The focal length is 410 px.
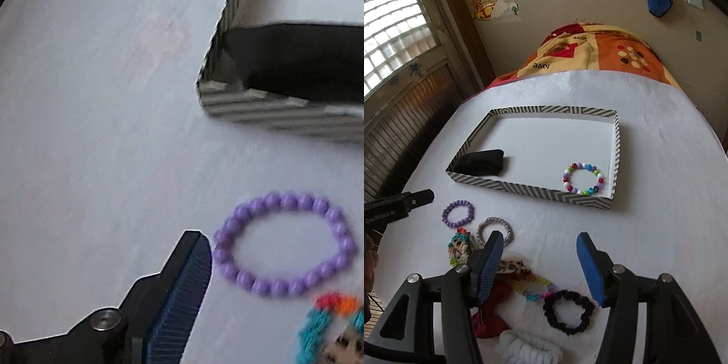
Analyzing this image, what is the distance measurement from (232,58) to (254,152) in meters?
0.06

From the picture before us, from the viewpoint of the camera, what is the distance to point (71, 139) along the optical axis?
0.859 feet

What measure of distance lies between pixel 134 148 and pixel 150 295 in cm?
16.8

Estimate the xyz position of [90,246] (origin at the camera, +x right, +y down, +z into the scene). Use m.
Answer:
(-0.055, 0.037, 0.234)

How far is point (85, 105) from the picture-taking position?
27.0 centimetres

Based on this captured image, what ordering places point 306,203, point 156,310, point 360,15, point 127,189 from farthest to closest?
point 360,15, point 127,189, point 306,203, point 156,310

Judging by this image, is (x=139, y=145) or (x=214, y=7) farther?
(x=214, y=7)

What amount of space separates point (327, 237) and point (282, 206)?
0.03 m

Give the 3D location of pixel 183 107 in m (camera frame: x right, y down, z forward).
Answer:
(0.000, -0.046, 0.257)

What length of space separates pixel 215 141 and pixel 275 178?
0.04m

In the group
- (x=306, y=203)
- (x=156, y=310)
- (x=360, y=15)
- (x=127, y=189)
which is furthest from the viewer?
(x=360, y=15)

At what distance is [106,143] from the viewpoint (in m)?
0.26

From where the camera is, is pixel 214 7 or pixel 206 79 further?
pixel 214 7

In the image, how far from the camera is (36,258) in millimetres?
237

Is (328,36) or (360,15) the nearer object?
(328,36)

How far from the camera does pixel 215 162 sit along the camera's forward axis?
0.24m

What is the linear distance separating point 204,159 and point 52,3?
0.638ft

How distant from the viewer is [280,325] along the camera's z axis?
0.20m

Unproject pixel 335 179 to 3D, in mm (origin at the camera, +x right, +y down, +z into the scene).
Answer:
(87, -1, 224)

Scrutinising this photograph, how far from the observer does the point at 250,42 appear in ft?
0.73

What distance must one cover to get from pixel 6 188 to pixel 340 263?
209 millimetres

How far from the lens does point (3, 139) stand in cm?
27.1

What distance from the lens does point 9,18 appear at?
1.033 ft
